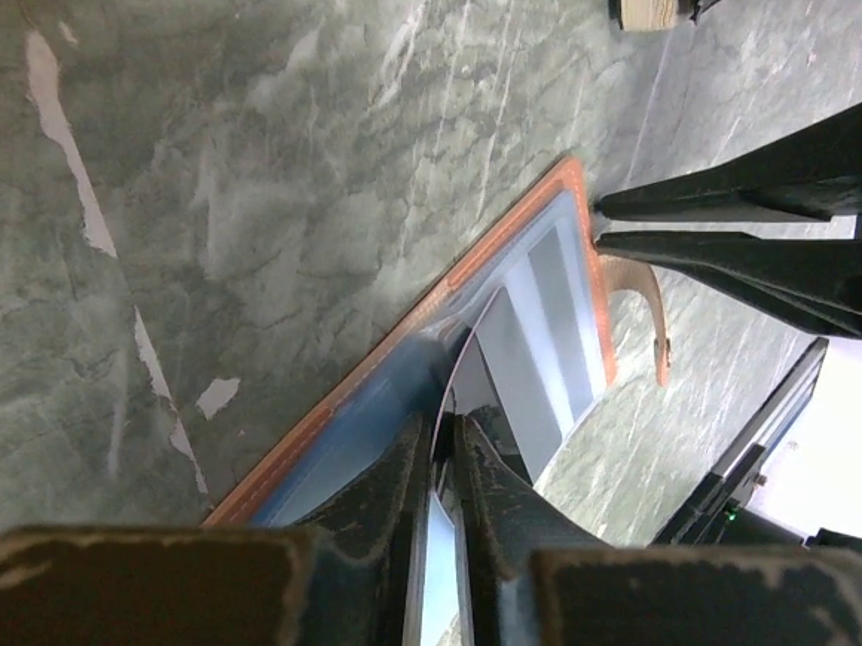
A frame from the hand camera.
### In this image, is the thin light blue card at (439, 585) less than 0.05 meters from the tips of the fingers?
no

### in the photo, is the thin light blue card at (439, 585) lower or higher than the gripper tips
lower

